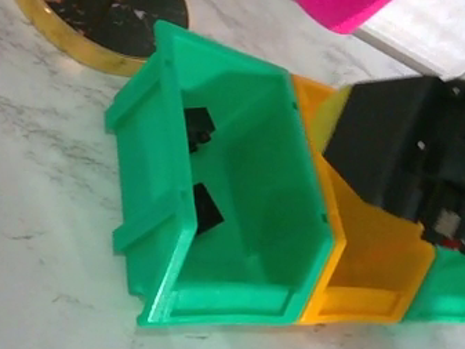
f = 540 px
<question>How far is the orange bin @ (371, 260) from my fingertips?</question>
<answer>Approximately 38.7 cm.</answer>
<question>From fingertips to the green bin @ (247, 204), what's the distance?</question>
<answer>Approximately 31.3 cm.</answer>
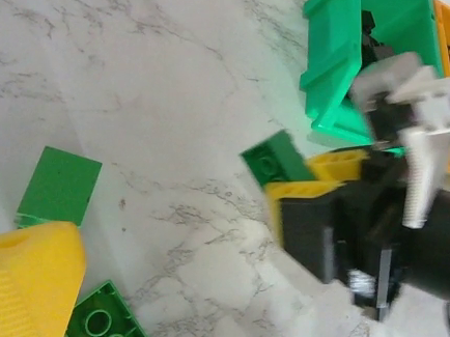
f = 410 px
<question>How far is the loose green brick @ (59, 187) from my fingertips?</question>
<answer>Approximately 17.3 cm.</answer>
